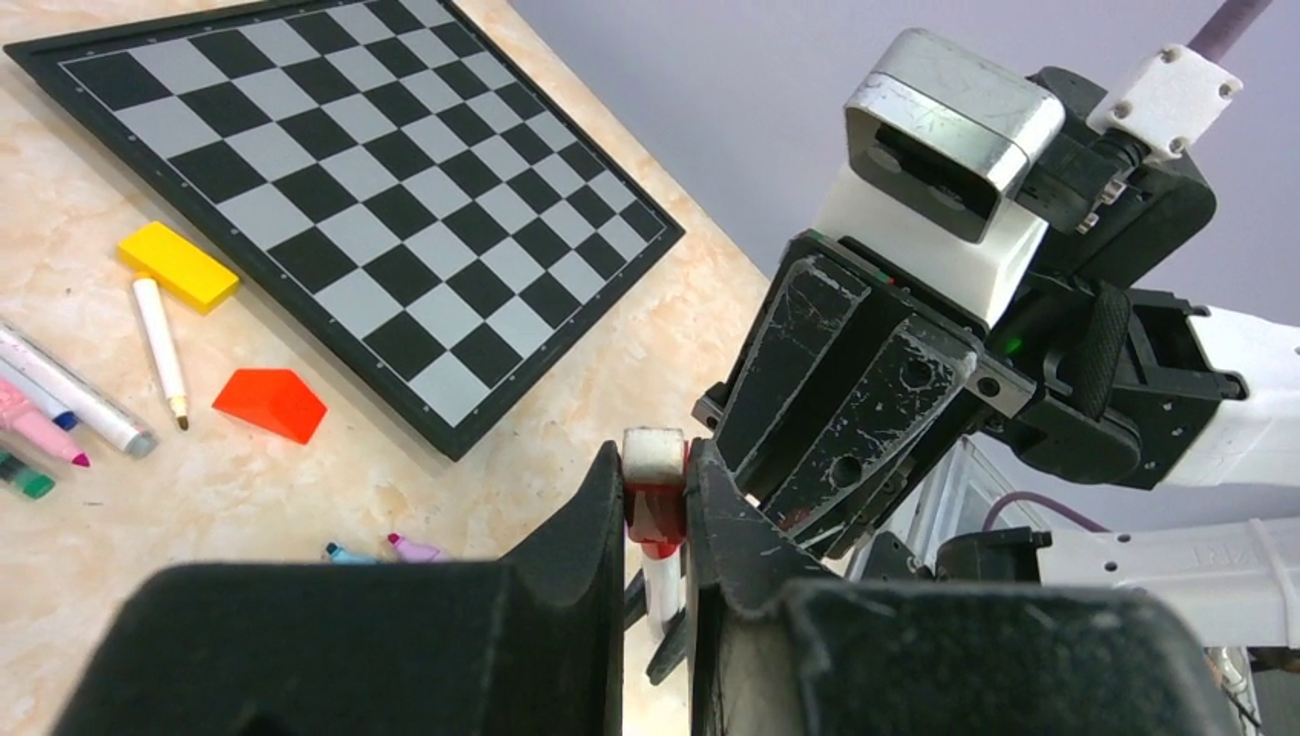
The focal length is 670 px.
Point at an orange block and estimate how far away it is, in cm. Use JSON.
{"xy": [264, 397], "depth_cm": 33.2}
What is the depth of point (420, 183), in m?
0.45
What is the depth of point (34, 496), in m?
0.27
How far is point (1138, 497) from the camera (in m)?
0.65
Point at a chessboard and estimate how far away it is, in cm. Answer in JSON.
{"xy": [336, 129], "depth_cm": 43.2}
